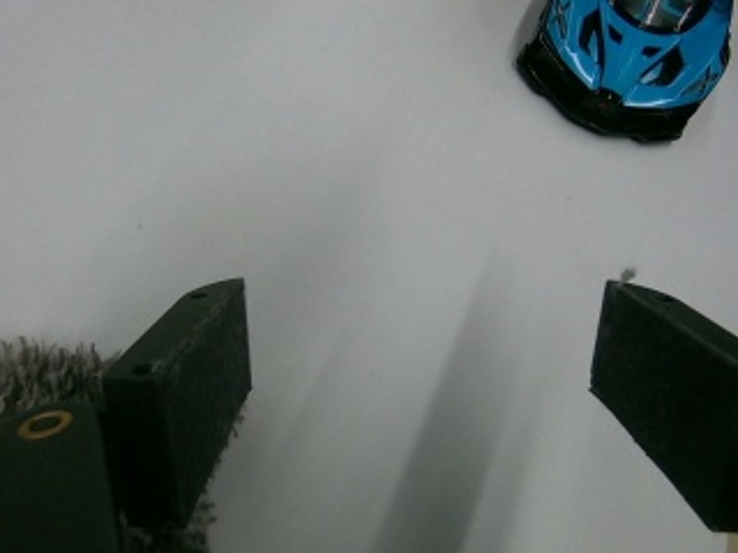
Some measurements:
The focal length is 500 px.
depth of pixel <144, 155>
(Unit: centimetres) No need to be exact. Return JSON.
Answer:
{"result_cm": 15}
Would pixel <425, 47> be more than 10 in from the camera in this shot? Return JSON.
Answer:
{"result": false}
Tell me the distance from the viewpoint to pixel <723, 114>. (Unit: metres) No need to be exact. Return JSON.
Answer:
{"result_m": 0.20}
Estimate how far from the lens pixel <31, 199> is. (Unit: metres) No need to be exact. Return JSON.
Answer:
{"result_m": 0.14}
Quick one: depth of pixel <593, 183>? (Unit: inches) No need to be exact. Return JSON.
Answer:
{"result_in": 7}
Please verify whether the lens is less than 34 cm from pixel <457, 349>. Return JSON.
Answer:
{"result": true}
